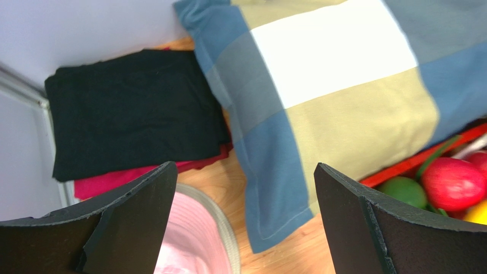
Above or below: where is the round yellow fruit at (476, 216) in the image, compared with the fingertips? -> below
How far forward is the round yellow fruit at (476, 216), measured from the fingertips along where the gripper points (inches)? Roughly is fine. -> 2
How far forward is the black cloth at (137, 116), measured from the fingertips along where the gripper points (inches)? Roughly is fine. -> 8
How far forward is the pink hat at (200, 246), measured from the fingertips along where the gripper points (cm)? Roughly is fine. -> 2
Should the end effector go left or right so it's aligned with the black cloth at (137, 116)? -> left
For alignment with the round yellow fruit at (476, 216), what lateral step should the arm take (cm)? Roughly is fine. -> right 30
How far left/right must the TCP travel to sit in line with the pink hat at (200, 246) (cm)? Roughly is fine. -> left 6
